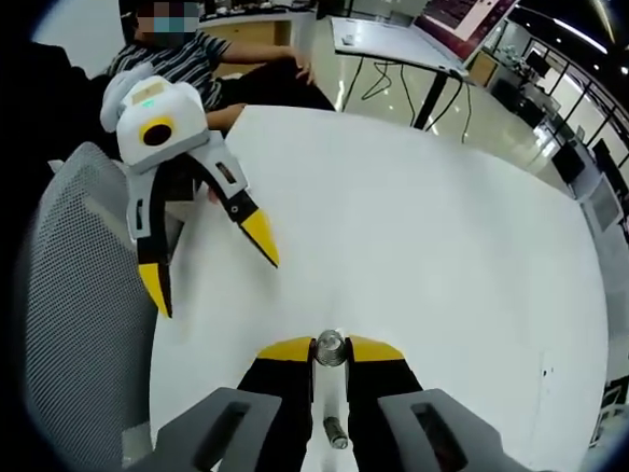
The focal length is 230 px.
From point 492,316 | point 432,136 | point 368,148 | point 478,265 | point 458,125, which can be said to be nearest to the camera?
point 492,316

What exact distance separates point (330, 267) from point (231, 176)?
0.466 feet

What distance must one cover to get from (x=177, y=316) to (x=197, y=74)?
0.775 metres

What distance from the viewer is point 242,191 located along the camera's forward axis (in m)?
0.179

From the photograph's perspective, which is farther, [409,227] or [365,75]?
[365,75]

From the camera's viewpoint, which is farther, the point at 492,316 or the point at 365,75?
the point at 365,75

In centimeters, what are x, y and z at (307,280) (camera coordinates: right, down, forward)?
(-0.8, 4.8, 24.2)

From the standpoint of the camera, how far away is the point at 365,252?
0.263 metres

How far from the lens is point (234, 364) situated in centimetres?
19.3

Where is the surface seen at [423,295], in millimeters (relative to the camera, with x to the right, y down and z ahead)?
(128, 70, 240)

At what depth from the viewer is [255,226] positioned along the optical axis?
178 mm

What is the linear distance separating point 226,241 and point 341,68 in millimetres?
2460

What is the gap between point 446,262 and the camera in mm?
263

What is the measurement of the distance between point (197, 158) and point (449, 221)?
1.071 feet

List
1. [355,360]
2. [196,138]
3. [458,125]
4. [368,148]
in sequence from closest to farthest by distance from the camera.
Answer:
1. [355,360]
2. [196,138]
3. [368,148]
4. [458,125]

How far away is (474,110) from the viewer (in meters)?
1.996

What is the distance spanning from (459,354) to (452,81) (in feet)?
11.857

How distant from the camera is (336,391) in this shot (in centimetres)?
18.7

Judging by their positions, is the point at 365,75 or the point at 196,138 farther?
the point at 365,75

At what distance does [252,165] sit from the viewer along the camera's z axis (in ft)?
1.038

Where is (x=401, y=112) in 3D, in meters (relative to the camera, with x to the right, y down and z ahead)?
(0.717, -1.037, 1.613)

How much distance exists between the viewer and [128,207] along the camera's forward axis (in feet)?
0.482

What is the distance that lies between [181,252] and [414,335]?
0.949 feet
